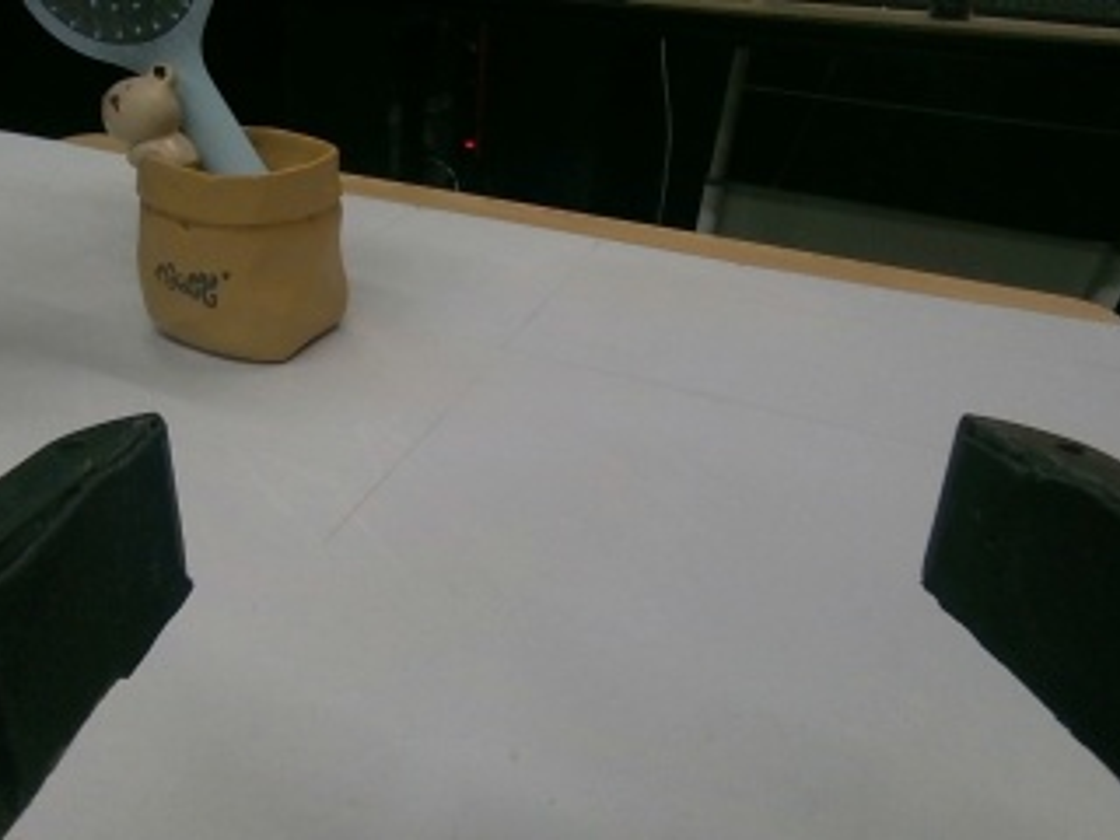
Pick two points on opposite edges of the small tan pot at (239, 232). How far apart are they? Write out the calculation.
Real size ≈ 7.8 cm
Edges: (138, 245), (337, 245)
Size in pixels = 337 - 138 = 199 px
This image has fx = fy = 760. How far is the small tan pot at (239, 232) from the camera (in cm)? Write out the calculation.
Distance from the camera = focal length * real size / size in pixels = 760 * 7.8 / 199 = 29.8 cm
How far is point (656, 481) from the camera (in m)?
0.252
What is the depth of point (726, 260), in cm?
41.9
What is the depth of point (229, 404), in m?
0.283
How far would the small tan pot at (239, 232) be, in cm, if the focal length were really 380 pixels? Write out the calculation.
Distance from the camera = focal length * real size / size in pixels = 380 * 7.8 / 199 = 14.9 cm
